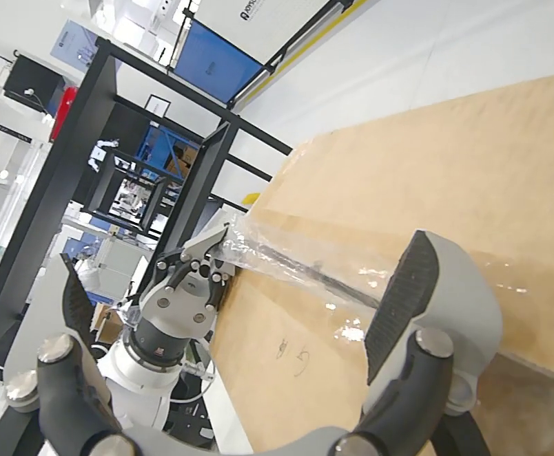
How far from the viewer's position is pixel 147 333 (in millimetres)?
319

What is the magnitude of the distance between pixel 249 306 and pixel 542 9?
54.86 inches

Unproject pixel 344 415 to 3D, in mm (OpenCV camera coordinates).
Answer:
(33, 95, 171)

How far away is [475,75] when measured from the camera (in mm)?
1190

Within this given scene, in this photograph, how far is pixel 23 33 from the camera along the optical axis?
3.034m

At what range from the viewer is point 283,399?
0.702ft

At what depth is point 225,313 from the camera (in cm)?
34.0

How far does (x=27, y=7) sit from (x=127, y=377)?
14.076 feet

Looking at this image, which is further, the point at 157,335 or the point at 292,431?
the point at 157,335

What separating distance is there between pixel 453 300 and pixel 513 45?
140.2cm

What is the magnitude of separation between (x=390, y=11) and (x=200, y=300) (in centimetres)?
215.4

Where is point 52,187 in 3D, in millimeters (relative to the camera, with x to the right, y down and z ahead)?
(-524, -86, 728)

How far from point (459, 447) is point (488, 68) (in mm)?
1401

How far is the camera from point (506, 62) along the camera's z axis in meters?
1.095

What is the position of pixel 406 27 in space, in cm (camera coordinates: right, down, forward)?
(64.5, -99.5, 166.8)

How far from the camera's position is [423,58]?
146.4 cm

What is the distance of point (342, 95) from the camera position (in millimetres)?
1940

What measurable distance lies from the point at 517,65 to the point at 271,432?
130.7cm

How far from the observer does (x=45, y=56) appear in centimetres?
312.1
